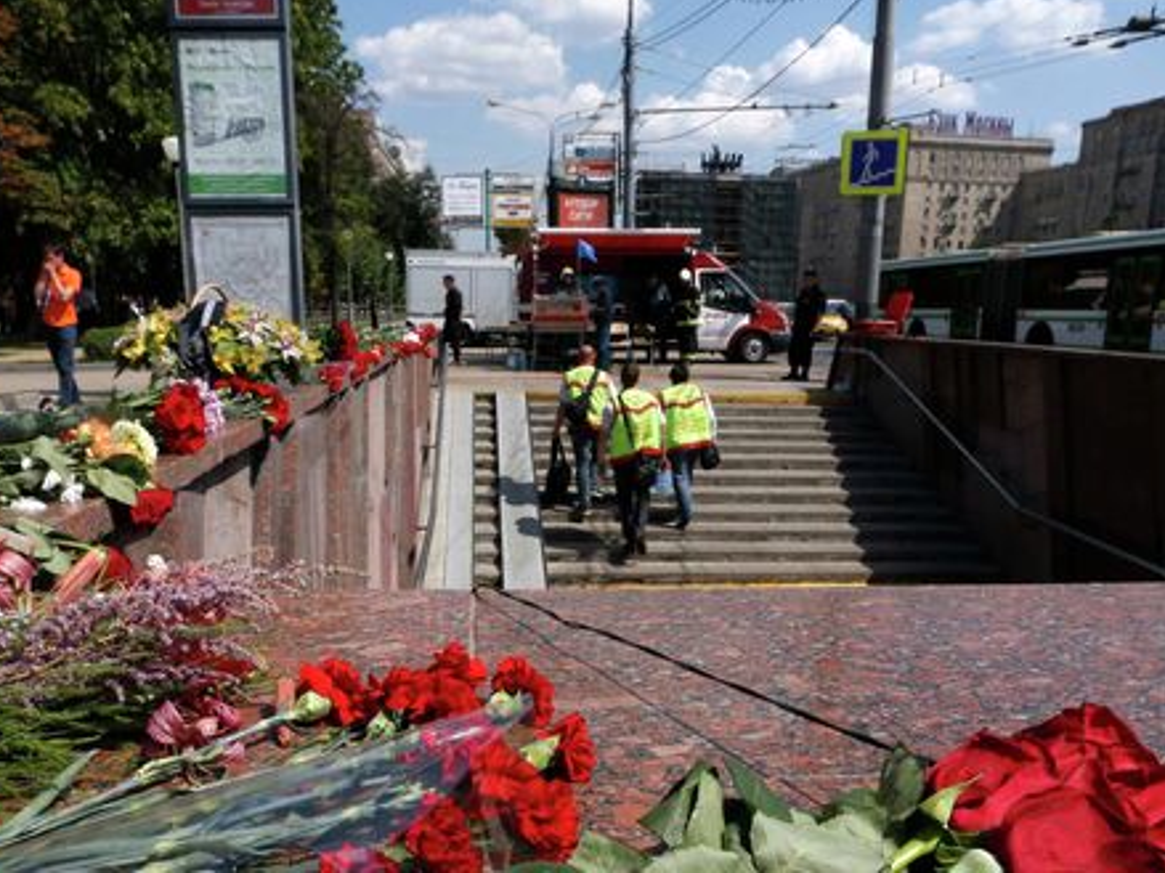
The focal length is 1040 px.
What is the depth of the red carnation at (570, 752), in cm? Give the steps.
Edge pixels: (570, 712), (578, 784)
Physical size ≈ 10.2 cm
Size in pixels = √((578 − 570)² + (784 − 712)²) = 72 px
Depth = focal length × physical size / size in pixels = 1040 × 10.2 / 72 = 147.3 cm
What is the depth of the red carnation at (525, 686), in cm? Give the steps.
Edge pixels: (496, 663), (554, 712)
Physical size ≈ 11.8 cm
Size in pixels = √((554 − 496)² + (712 − 663)²) = 76 px
Depth = focal length × physical size / size in pixels = 1040 × 11.8 / 76 = 161.5 cm
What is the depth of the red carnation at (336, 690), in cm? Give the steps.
Edge pixels: (301, 664), (372, 715)
Physical size ≈ 13.3 cm
Size in pixels = √((372 − 301)² + (715 − 664)²) = 87 px
Depth = focal length × physical size / size in pixels = 1040 × 13.3 / 87 = 159.0 cm
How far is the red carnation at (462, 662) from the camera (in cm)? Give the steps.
Edge pixels: (434, 653), (487, 675)
Physical size ≈ 9.0 cm
Size in pixels = √((487 − 434)² + (675 − 653)²) = 57 px
Depth = focal length × physical size / size in pixels = 1040 × 9.0 / 57 = 164.2 cm
